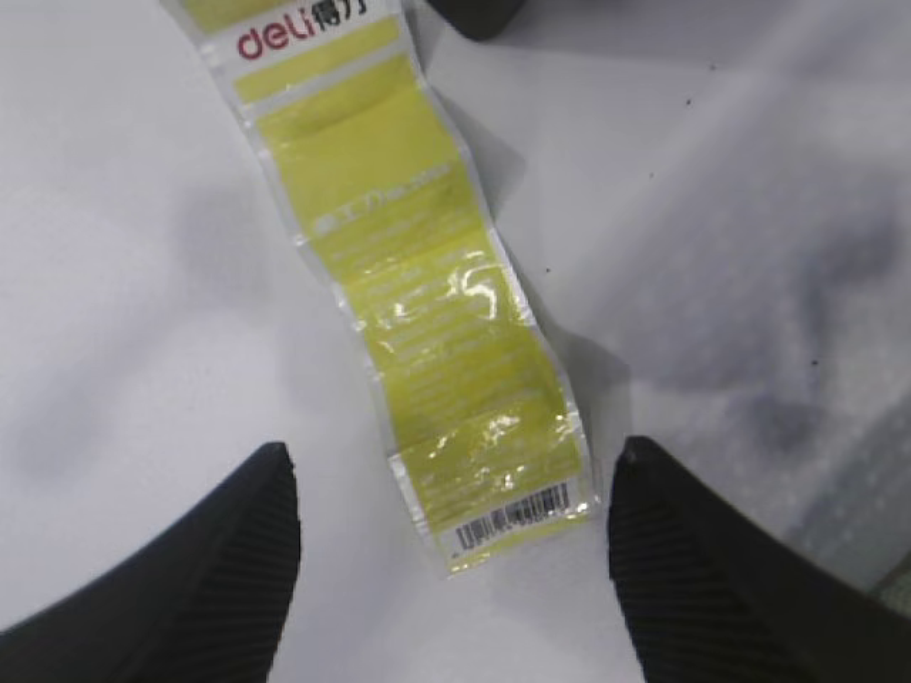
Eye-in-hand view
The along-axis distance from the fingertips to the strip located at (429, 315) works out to 36 millimeters.
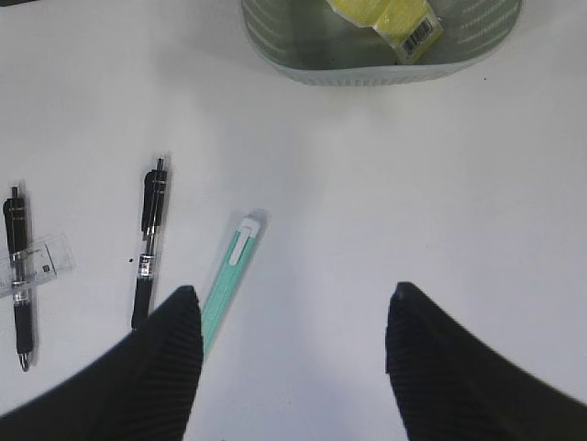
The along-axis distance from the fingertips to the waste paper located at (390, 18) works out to 222 millimeters.
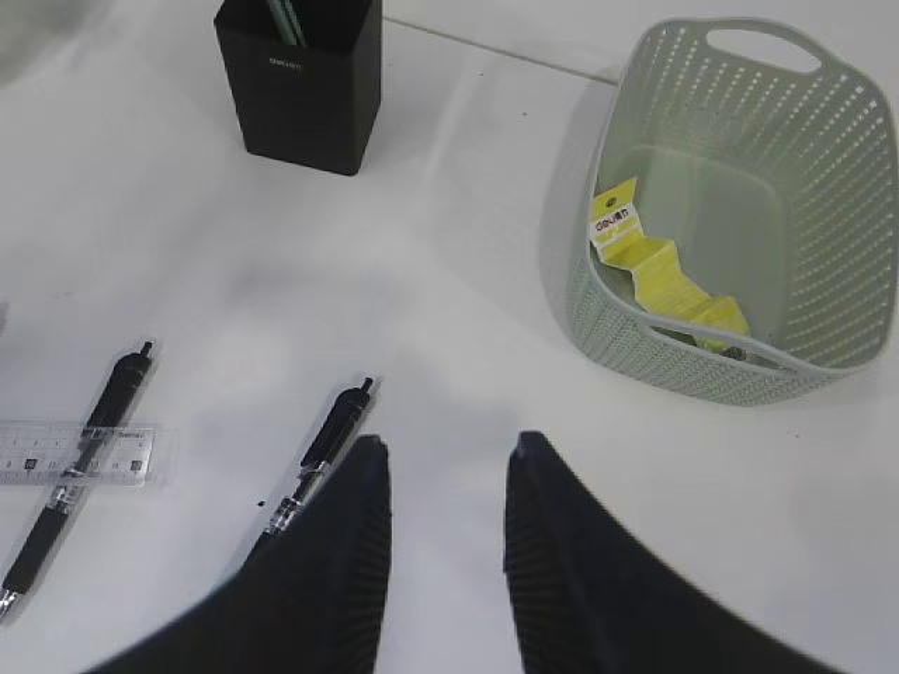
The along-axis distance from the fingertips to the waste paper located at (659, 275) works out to 288 millimeters.
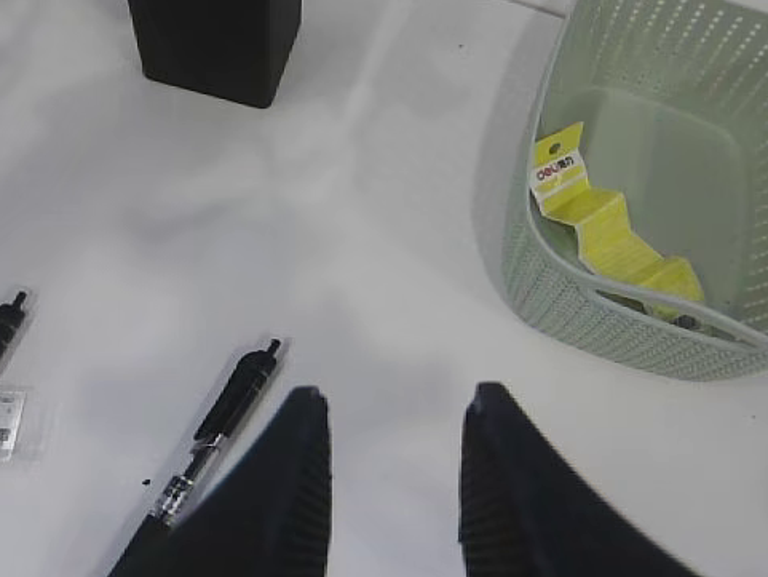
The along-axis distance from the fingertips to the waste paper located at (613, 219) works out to 291 millimeters.
